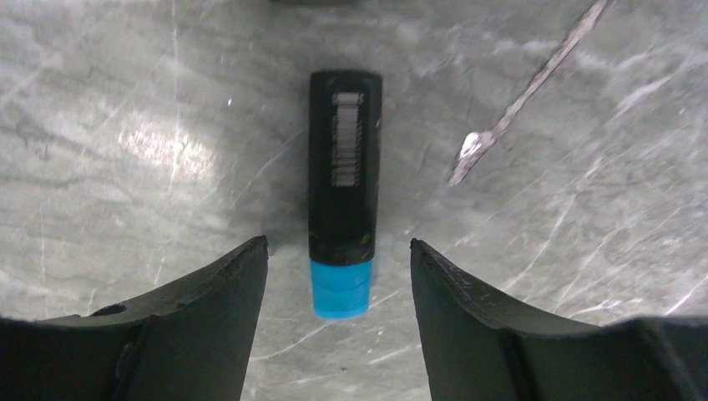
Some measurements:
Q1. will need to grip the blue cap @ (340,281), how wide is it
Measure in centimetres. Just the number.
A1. 2.5

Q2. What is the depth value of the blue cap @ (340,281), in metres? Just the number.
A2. 0.148

